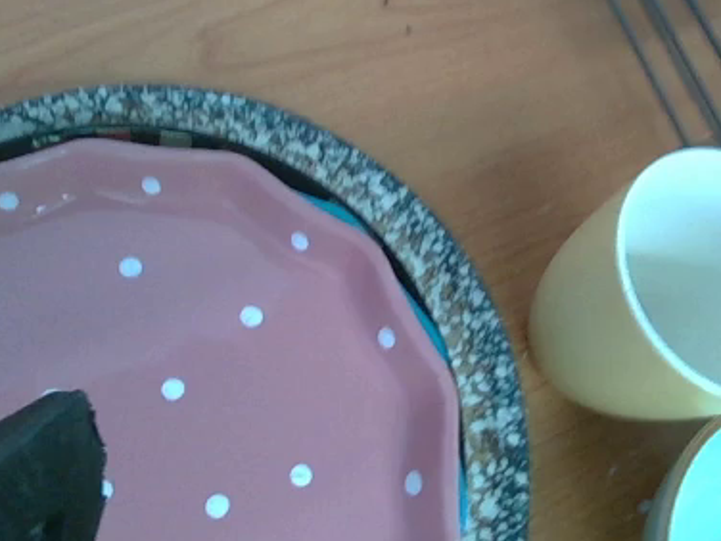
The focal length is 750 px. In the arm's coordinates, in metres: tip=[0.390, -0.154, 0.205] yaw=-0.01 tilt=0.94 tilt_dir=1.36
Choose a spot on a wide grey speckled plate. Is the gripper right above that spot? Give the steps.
Wide grey speckled plate: at (296, 150)
Spot straight below the gripper: (296, 500)
Gap right in the image ≈ -0.006 m
Gap up in the image ≈ 0.131 m
Image right, in the arm's axes = (cos(yaw), sin(yaw)) = (cos(-0.01), sin(-0.01)) = (1.000, -0.010)
Image up, in the arm's axes = (-sin(yaw), cos(yaw)) = (0.010, 1.000)
Move = gap right × image right + gap up × image up = -0.006 × (1.000, -0.010) + 0.131 × (0.010, 1.000) = (-0.005, 0.131) m
New position = tip + move = (0.390, -0.154) + (-0.005, 0.131) = (0.385, -0.023) m
Distance to move = √((-0.005)² + 0.131²) = 0.131 m
Lined up (within 0.02 m)? 0.131 ≥ 0.02, so no
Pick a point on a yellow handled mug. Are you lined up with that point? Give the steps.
Yellow handled mug: at (697, 300)
Spot straight below the gripper: (296, 500)
Gap right in the image ≈ 0.155 m
Gap up in the image ≈ 0.078 m
Image right, in the arm's axes = (cos(yaw), sin(yaw)) = (cos(-0.01), sin(-0.01)) = (1.000, -0.010)
Image up, in the arm's axes = (-sin(yaw), cos(yaw)) = (0.010, 1.000)
Move = gap right × image right + gap up × image up = 0.155 × (1.000, -0.010) + 0.078 × (0.010, 1.000) = (0.156, 0.076) m
New position = tip + move = (0.390, -0.154) + (0.156, 0.076) = (0.546, -0.078) m
Distance to move = √(0.156² + 0.076²) = 0.174 m
Lined up (within 0.02 m)? 0.174 ≥ 0.02, so no
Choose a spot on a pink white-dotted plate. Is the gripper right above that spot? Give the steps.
Pink white-dotted plate: at (250, 352)
Spot straight below the gripper: (296, 500)
Gap right in the image ≈ -0.017 m
Gap up in the image ≈ 0.043 m
Image right, in the arm's axes = (cos(yaw), sin(yaw)) = (cos(-0.01), sin(-0.01)) = (1.000, -0.010)
Image up, in the arm's axes = (-sin(yaw), cos(yaw)) = (0.010, 1.000)
Move = gap right × image right + gap up × image up = -0.017 × (1.000, -0.010) + 0.043 × (0.010, 1.000) = (-0.017, 0.043) m
New position = tip + move = (0.390, -0.154) + (-0.017, 0.043) = (0.373, -0.111) m
Distance to move = √((-0.017)² + 0.043²) = 0.046 m
Lined up (within 0.02 m)? 0.046 ≥ 0.02, so no
